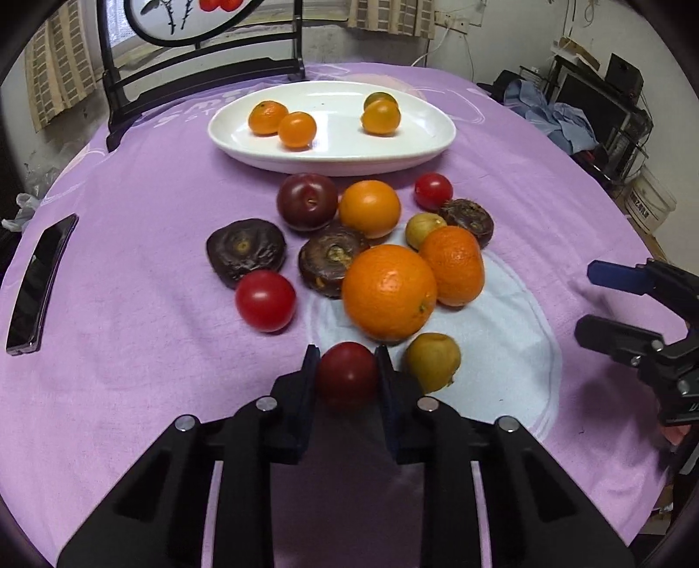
1. With x counting up from the image's left edge, would assigning the red cherry tomato @ <265, 298>'s x to the orange fruit @ <389, 286> by mistake give an x that is too small or too large?
A) too small B) too large
A)
2. With x counting up from the image's left edge, would assigning the orange fruit @ <389, 286>'s x to the red cherry tomato @ <265, 298> by mistake give an x that is too large or too small?
A) too large B) too small
A)
